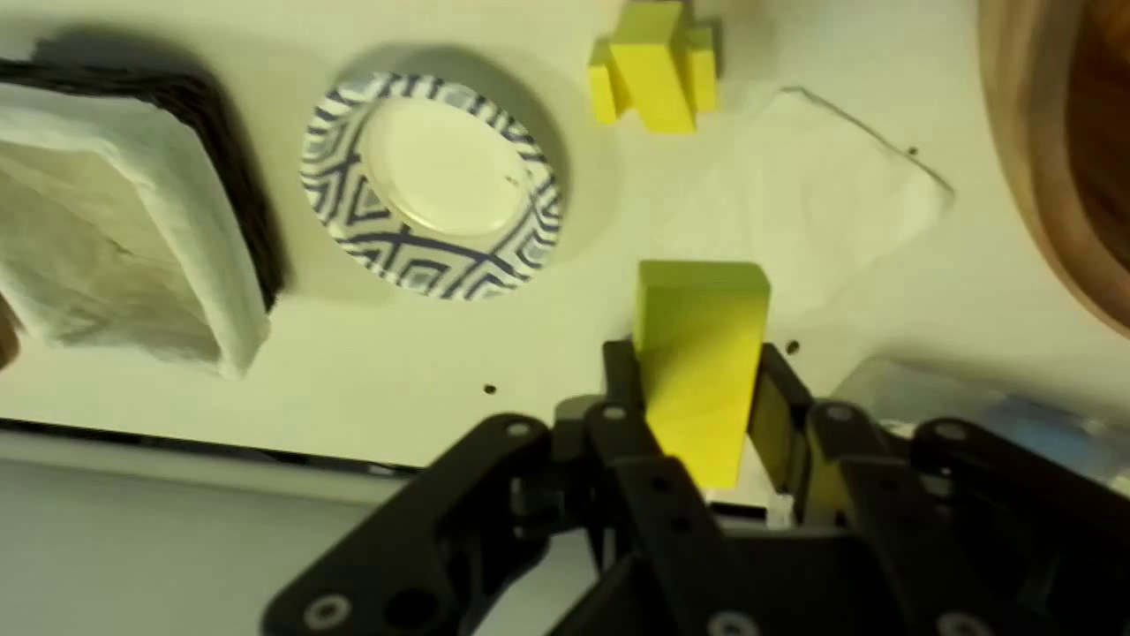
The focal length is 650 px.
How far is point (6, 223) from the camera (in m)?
0.387
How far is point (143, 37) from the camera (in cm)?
36.4
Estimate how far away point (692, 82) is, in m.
0.310
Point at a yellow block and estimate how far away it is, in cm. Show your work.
Location: (705, 344)
Opposite edges: (640, 370), (755, 377)
Span in the image = √((755 - 640)² + (377 - 370)²) = 115 px
Real span ≈ 2.8 cm
Depth = focal length × real span / span in the image = 650 × 2.8 / 115 = 15.8 cm
